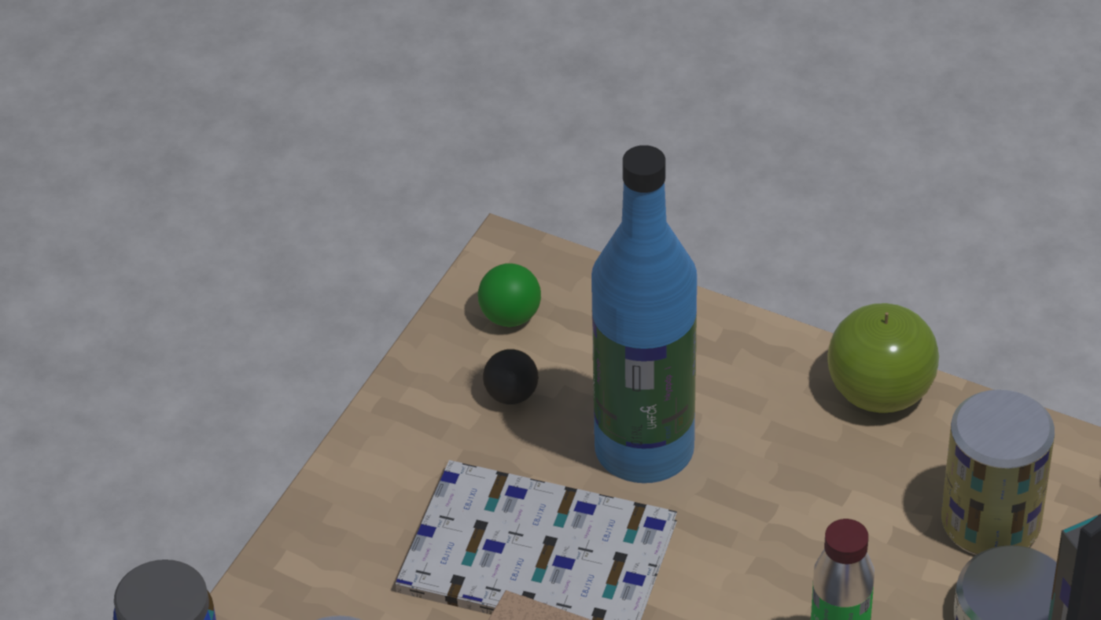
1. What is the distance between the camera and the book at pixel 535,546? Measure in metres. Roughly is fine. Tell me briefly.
Depth: 2.3 metres.
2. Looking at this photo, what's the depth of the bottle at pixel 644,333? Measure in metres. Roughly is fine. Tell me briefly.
Estimated at 2.2 metres.
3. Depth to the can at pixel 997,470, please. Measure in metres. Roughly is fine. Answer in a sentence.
It's 2.2 metres away.
